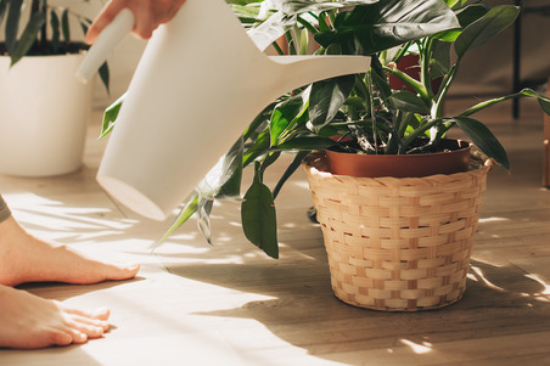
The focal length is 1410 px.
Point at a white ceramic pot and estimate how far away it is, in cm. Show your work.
Pixel: (32, 113)
Opposite edges: (3, 56), (62, 173)
Apparent size = √((62 - 3)² + (173 - 56)²) = 131 px
True size ≈ 23.5 cm
Depth = focal length × true size / apparent size = 1410 × 23.5 / 131 = 252.9 cm
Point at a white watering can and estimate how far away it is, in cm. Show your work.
Pixel: (191, 99)
Opposite edges: (99, 181), (252, 43)
Apparent size = √((252 - 99)² + (181 - 43)²) = 206 px
True size ≈ 21.2 cm
Depth = focal length × true size / apparent size = 1410 × 21.2 / 206 = 145.1 cm
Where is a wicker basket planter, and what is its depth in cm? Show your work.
Pixel: (397, 234)
Opposite edges: (321, 229), (472, 241)
Apparent size = √((472 - 321)² + (241 - 229)²) = 151 px
True size ≈ 18.6 cm
Depth = focal length × true size / apparent size = 1410 × 18.6 / 151 = 173.7 cm
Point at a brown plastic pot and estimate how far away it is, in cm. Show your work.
Pixel: (402, 163)
Opposite edges: (329, 165), (467, 159)
Apparent size = √((467 - 329)² + (165 - 159)²) = 138 px
True size ≈ 16.9 cm
Depth = focal length × true size / apparent size = 1410 × 16.9 / 138 = 172.7 cm
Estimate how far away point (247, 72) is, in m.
1.466
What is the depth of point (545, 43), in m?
3.438
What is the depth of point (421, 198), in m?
1.699
